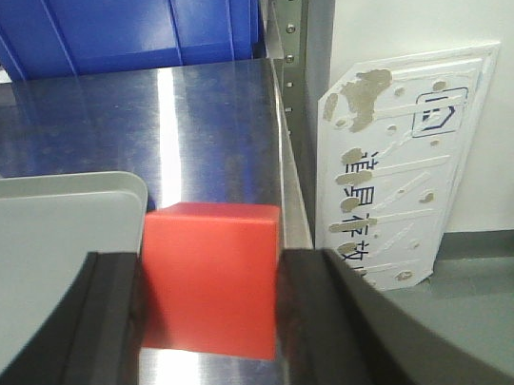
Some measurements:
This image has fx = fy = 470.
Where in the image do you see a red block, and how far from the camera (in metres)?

(209,276), 0.11 m

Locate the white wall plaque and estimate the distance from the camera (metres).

(400,162), 0.97 m

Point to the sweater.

no sweater visible

